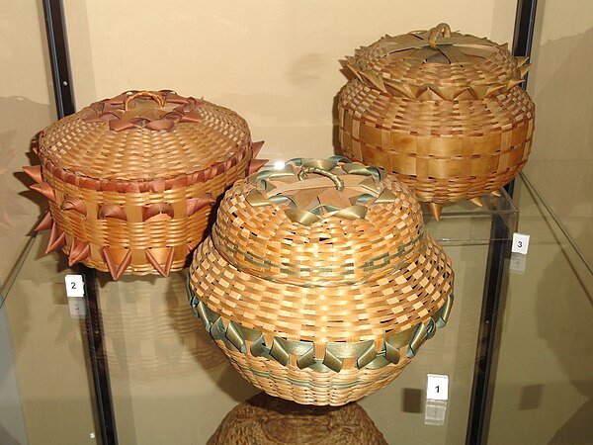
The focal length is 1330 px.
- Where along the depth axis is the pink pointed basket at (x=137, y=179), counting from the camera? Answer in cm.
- 127.5 centimeters
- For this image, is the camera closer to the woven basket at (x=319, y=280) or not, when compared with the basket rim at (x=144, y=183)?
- Yes
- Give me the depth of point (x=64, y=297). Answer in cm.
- 139.5 centimeters
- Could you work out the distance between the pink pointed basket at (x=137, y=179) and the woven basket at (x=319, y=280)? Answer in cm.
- 26.4 centimeters
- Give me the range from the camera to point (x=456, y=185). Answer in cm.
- 138.1 centimeters
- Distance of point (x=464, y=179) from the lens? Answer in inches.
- 54.1 inches
